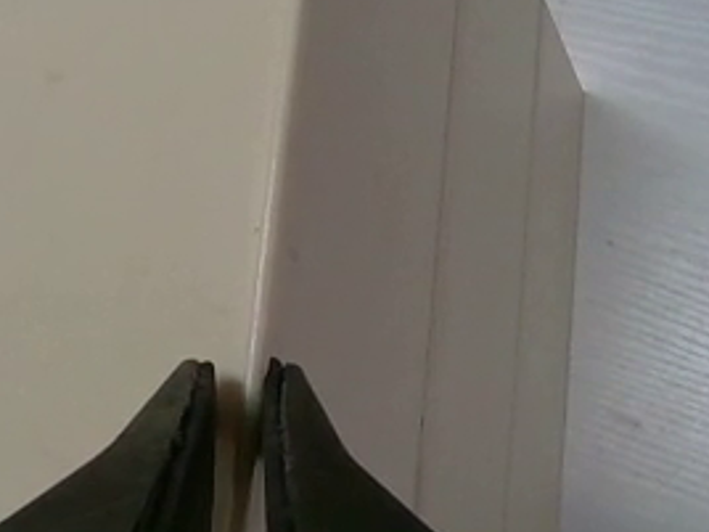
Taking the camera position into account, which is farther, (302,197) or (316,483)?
(302,197)

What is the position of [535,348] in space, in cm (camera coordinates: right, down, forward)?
(5.2, 2.4, 30.7)

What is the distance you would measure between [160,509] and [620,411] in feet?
0.943

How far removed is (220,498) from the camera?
0.465 ft

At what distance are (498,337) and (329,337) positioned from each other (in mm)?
108

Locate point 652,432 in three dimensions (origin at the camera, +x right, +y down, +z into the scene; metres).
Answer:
(0.099, 0.056, 0.353)

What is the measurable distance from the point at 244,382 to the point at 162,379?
14 mm

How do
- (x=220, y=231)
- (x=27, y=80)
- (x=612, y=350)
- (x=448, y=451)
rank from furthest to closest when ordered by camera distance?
(x=612, y=350) → (x=448, y=451) → (x=27, y=80) → (x=220, y=231)

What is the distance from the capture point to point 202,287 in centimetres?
15.1

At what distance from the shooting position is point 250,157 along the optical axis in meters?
0.151

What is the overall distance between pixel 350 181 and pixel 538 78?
0.480 ft

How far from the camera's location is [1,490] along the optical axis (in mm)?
158

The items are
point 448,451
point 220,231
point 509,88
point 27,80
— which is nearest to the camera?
point 220,231

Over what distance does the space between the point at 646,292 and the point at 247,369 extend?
0.811 feet

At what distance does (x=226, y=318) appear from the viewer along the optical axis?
14.8 cm

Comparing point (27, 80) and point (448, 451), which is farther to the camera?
point (448, 451)

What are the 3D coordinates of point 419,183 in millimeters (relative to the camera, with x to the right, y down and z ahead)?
(12, -16, 201)

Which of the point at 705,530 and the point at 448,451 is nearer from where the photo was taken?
the point at 448,451

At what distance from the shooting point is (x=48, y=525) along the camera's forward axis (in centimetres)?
8.6

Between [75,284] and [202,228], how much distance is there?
0.024 metres

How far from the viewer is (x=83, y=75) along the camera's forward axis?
0.167m

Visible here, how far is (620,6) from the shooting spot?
1.269 ft

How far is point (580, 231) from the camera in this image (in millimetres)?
375
